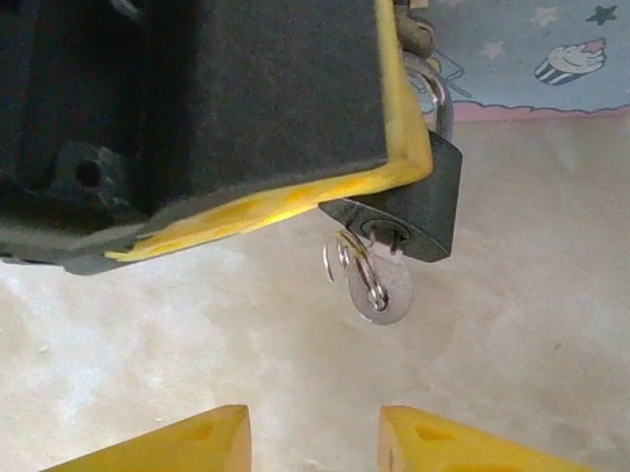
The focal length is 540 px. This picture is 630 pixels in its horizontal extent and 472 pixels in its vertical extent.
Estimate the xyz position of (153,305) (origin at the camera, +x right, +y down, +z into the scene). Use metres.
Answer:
(-0.049, 0.021, 0.160)

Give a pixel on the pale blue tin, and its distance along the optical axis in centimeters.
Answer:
(584, 29), 13.0 centimeters

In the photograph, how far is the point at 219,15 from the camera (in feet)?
0.214

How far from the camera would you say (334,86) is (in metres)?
0.078

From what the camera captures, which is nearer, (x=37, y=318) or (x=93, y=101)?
(x=93, y=101)

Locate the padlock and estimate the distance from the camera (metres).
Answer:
[419, 203], 0.110 metres

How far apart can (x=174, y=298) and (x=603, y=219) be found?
5.09 inches

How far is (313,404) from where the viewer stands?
0.482 ft

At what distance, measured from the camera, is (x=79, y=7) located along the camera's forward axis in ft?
0.200

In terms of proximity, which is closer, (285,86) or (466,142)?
(285,86)

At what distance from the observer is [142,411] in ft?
0.492

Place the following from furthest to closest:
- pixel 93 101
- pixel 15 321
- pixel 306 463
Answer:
pixel 15 321
pixel 306 463
pixel 93 101

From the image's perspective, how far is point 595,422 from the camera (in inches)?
5.48

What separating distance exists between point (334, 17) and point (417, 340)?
9.7 centimetres

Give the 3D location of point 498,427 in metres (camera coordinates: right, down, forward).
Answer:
(0.048, 0.051, 0.141)

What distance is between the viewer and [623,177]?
16.1 centimetres

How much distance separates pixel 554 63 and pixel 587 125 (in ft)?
0.112

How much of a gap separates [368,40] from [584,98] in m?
0.104

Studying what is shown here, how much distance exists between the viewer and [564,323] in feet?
0.487

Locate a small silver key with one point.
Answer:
[387, 294]
